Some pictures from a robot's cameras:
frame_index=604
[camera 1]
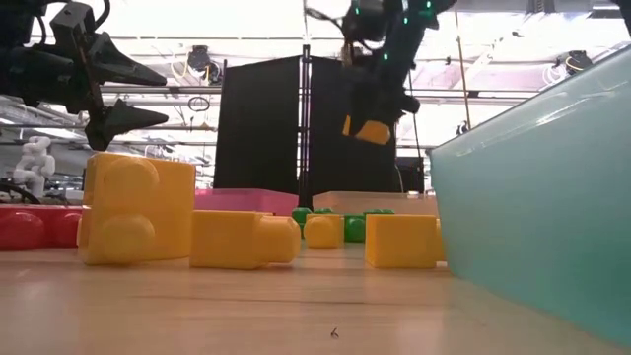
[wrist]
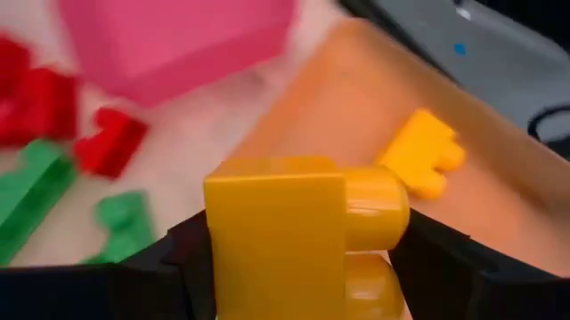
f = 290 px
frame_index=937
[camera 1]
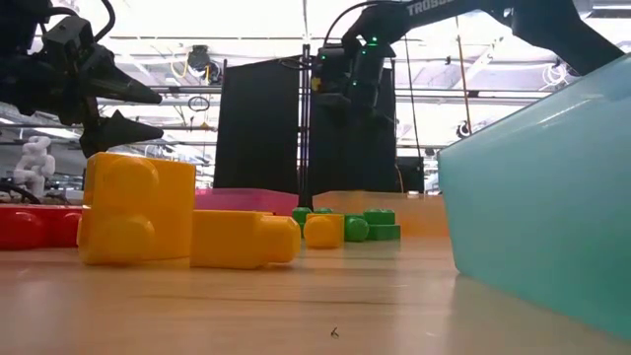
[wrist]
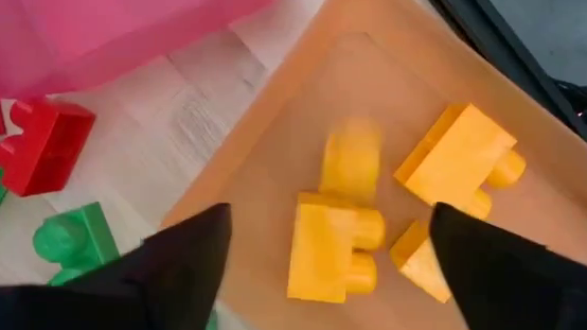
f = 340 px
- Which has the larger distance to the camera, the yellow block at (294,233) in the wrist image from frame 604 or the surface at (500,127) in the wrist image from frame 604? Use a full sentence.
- Of the yellow block at (294,233) in the wrist image from frame 604 and the surface at (500,127) in the wrist image from frame 604, the one with the larger depth is the surface at (500,127) in the wrist image from frame 604.
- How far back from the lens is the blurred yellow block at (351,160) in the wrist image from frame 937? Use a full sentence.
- The distance between the lens and the blurred yellow block at (351,160) in the wrist image from frame 937 is 22.7 centimetres.
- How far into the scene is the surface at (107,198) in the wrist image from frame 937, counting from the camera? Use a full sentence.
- The surface at (107,198) in the wrist image from frame 937 is at a depth of 26.2 centimetres.
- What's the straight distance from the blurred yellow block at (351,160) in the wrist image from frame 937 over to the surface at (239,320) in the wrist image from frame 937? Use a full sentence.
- A straight line from the blurred yellow block at (351,160) in the wrist image from frame 937 to the surface at (239,320) in the wrist image from frame 937 would be 15.4 centimetres long.
